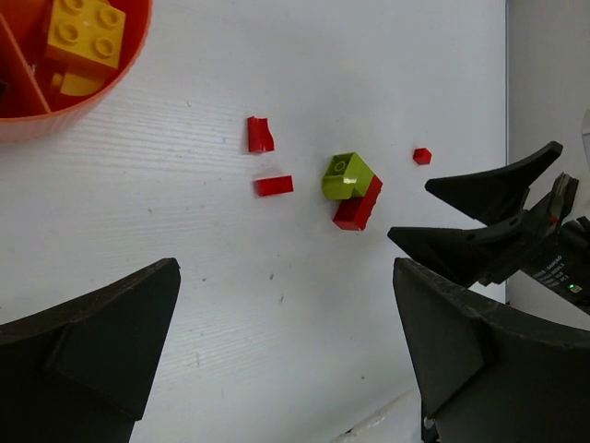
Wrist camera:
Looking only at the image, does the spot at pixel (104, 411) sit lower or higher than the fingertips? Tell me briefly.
In the image, the spot at pixel (104, 411) appears lower than the fingertips.

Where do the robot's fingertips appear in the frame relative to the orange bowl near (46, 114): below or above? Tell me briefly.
In the frame, the robot's fingertips are below the orange bowl near (46, 114).

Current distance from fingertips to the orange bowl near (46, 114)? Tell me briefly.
Something like 12.4 centimeters.

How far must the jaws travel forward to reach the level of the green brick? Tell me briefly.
About 18.9 centimeters, forward only.

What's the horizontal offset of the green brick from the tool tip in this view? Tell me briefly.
Something like 5.7 centimeters right.

